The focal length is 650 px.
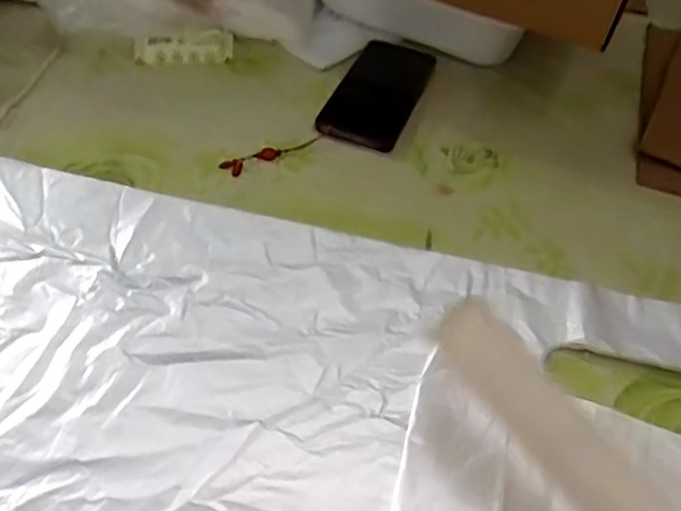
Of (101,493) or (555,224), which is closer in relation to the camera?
(101,493)

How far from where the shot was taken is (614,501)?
0.323 metres

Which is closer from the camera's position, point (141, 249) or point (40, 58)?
point (141, 249)

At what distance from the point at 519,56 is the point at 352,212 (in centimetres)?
31.3

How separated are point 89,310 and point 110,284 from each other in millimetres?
25

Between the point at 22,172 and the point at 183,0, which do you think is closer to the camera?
the point at 22,172

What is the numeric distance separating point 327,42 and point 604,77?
0.983 feet

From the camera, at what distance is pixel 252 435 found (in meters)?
0.411

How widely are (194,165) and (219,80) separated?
0.121 meters

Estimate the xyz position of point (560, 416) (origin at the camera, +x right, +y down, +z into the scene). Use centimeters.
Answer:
(11.6, 8.5, 33.7)

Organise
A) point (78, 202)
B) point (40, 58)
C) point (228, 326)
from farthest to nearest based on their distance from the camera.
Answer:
point (40, 58)
point (78, 202)
point (228, 326)

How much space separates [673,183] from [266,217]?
36.6cm

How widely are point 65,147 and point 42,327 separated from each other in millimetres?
188

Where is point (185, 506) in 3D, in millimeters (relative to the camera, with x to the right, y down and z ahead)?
(-89, 145, 382)

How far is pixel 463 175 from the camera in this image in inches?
22.98

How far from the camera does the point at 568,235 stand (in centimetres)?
54.4

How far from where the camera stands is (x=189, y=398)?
0.426m

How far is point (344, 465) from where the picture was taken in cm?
40.0

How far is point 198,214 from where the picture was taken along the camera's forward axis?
20.80 inches

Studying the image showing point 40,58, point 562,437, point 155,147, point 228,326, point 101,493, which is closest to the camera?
point 562,437

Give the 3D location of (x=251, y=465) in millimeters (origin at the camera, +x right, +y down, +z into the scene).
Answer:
(-54, 127, 399)

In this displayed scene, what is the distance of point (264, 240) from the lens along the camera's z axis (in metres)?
0.510

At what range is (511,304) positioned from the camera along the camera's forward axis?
0.484 metres
